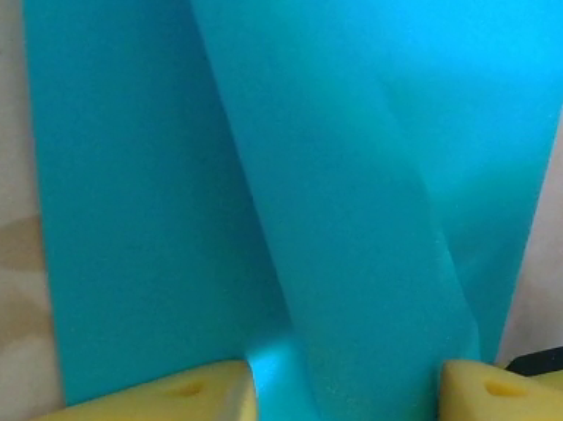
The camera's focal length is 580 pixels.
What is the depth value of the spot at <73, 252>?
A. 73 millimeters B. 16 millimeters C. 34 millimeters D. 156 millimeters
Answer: A
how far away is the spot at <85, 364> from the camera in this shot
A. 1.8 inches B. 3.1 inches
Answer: B
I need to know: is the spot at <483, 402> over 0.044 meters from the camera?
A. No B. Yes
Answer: B
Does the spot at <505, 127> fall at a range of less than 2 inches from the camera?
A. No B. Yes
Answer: A
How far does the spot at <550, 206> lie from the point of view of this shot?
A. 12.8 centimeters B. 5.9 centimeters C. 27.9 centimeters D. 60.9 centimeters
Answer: A
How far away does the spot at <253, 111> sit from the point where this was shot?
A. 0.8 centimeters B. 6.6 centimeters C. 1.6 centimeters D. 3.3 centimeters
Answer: B
